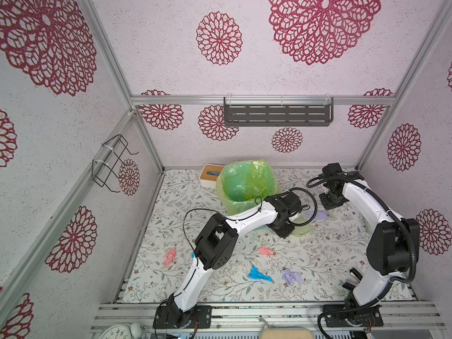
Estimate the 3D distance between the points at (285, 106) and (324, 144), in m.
0.351
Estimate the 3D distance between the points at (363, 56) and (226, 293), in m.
1.071
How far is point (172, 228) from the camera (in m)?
0.989
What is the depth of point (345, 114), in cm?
102.4
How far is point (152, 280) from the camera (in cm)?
83.9
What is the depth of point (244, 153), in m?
1.206
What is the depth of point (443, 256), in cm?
75.2
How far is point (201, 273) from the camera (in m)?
0.576
